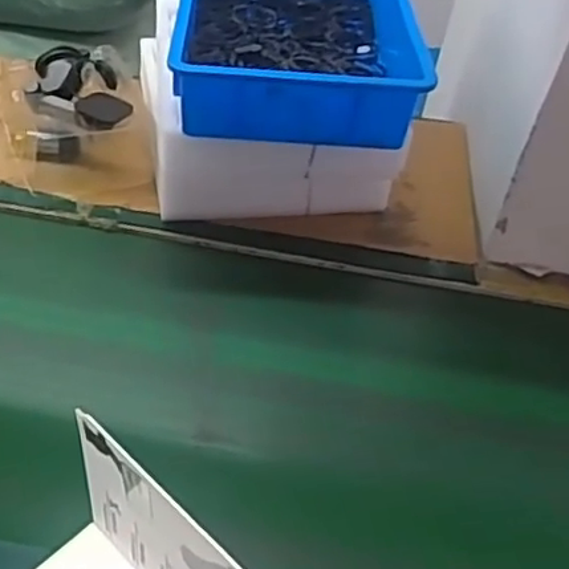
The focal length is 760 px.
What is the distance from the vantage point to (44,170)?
91.8 cm

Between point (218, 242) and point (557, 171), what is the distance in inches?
15.02

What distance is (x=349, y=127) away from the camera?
81.0 centimetres

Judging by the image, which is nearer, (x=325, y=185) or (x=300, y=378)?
(x=300, y=378)

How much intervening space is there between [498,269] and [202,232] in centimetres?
35.8

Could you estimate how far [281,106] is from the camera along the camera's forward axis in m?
0.796

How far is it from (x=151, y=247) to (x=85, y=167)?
0.152m

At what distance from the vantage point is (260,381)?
81.4 cm

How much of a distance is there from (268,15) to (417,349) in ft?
1.575

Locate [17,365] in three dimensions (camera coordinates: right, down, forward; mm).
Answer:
(-269, 82, 758)

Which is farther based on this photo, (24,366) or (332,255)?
(332,255)

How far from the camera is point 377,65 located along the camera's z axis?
3.129ft

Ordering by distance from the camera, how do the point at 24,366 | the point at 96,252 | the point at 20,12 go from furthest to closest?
the point at 20,12 > the point at 96,252 > the point at 24,366

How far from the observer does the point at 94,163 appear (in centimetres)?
98.9

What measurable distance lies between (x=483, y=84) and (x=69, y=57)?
1.825 ft

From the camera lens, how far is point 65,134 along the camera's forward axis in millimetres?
949

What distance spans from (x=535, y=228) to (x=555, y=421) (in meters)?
0.216

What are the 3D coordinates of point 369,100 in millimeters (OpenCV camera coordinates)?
(86, -189, 785)

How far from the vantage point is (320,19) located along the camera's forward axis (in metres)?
1.005

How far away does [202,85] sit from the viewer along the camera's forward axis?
780 mm

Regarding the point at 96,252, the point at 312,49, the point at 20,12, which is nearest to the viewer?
the point at 96,252

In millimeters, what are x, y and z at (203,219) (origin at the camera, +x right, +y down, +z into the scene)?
(-99, -80, 926)

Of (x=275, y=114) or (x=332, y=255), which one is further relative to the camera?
(x=332, y=255)
